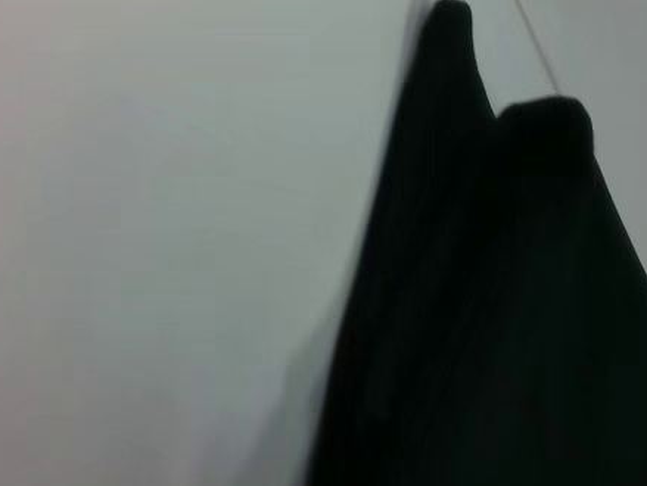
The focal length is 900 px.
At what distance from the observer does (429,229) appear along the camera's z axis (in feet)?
0.825

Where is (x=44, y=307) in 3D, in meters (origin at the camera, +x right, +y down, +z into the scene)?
(-0.043, 0.010, 0.138)

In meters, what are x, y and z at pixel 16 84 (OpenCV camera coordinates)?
(-0.048, -0.025, 0.141)

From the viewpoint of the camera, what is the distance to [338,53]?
233mm

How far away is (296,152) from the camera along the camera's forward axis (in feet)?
0.684

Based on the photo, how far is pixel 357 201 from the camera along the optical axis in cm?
22.9

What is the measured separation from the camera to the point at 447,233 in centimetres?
26.0

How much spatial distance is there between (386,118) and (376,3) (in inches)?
1.35

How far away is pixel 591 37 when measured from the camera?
1.537ft

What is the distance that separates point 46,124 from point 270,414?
7.4 cm

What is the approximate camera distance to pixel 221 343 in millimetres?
173

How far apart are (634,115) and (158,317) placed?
430 mm

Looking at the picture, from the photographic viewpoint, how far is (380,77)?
0.252 m

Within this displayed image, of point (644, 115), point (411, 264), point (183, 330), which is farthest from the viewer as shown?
point (644, 115)

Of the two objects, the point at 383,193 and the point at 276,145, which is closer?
the point at 276,145

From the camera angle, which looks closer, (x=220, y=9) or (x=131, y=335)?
(x=131, y=335)

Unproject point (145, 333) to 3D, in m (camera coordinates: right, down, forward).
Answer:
(-0.031, 0.016, 0.156)

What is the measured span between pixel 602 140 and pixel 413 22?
20.6 cm

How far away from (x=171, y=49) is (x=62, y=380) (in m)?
0.071

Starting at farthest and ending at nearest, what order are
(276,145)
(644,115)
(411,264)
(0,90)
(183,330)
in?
(644,115)
(411,264)
(276,145)
(183,330)
(0,90)

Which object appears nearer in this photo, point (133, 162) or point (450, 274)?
point (133, 162)

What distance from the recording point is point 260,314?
185 mm

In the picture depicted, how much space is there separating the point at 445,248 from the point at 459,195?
0.022 metres
